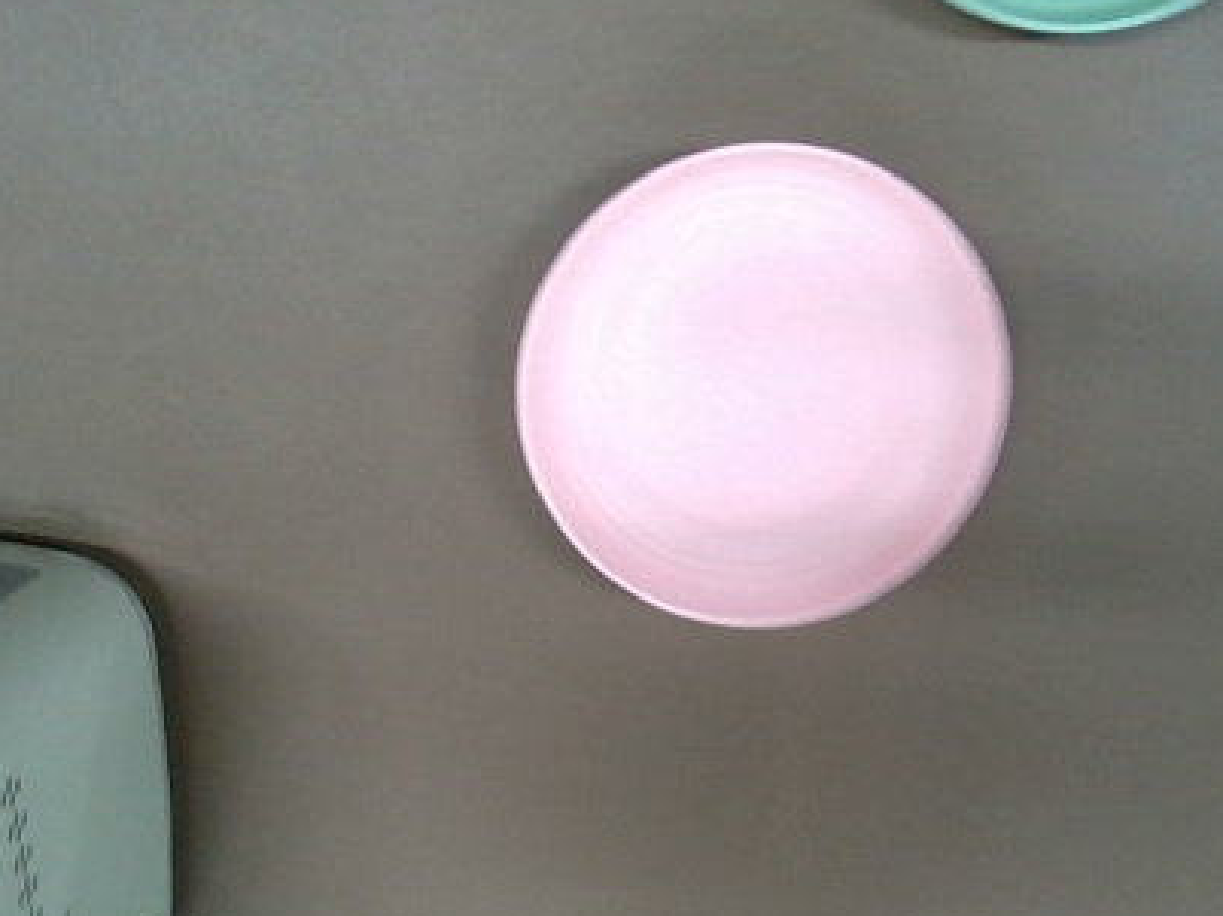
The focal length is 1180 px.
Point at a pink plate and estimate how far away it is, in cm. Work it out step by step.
Pixel: (765, 354)
Opposite edges: (518, 384), (1008, 384)
Apparent size = 1008 - 518 = 490 px
True size ~ 20.5 cm
Distance = focal length * true size / apparent size = 1180 * 20.5 / 490 = 49.4 cm
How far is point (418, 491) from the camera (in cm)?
52.1
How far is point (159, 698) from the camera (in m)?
0.53
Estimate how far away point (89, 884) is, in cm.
47.3
